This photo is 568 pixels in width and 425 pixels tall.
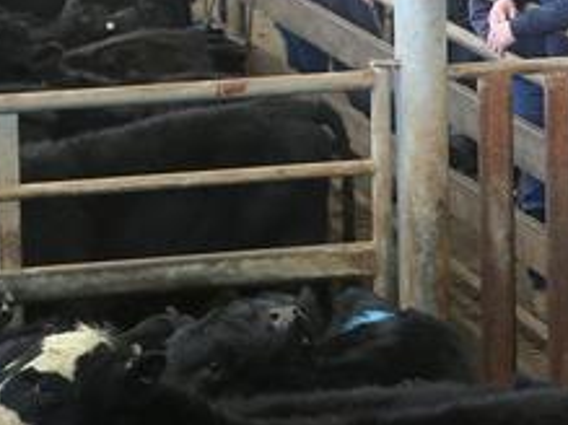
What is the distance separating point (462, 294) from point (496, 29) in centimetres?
134

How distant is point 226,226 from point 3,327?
1.67 meters

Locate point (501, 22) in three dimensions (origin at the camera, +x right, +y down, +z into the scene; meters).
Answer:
(0.71, -0.62, 10.18)

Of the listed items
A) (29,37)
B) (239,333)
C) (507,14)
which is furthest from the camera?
(29,37)

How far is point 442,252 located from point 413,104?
463 mm

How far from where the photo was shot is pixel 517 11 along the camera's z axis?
1035 cm

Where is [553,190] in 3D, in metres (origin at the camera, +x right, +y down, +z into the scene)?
(0.82, -0.07, 9.45)

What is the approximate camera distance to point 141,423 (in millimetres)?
7601

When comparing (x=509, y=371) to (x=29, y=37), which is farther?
(x=29, y=37)

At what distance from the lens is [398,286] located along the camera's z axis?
9.62 m

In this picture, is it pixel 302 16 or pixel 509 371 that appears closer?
pixel 509 371

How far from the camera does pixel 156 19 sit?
45.5 ft

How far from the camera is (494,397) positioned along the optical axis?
7.60 metres

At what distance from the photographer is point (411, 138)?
9453 mm

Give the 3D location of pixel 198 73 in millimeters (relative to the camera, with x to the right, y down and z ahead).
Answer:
(-339, -550, 12355)

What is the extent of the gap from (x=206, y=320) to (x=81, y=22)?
15.5ft

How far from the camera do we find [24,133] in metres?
11.3

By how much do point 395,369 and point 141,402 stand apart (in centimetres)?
124

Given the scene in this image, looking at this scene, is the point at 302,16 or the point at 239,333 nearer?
the point at 239,333

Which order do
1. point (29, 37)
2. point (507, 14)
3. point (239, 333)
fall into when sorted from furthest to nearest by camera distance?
point (29, 37)
point (507, 14)
point (239, 333)

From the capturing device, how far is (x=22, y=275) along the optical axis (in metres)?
9.45

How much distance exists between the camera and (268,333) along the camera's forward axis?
858cm

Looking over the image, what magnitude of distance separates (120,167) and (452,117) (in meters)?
1.15
